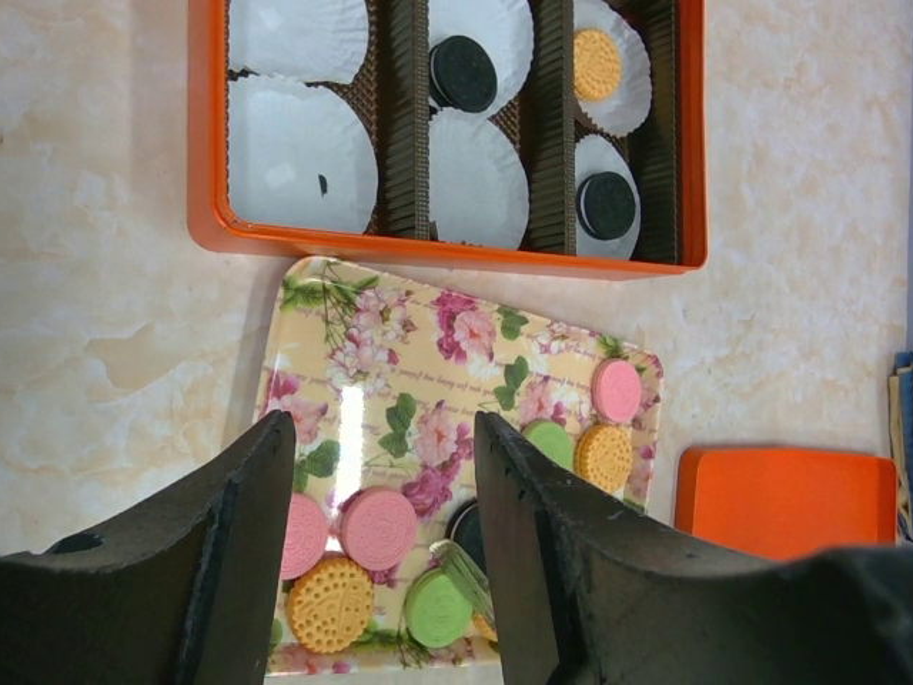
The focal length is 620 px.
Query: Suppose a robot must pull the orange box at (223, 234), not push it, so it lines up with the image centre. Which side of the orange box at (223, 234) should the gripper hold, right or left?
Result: Right
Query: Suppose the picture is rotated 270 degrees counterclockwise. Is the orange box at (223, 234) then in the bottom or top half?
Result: Top
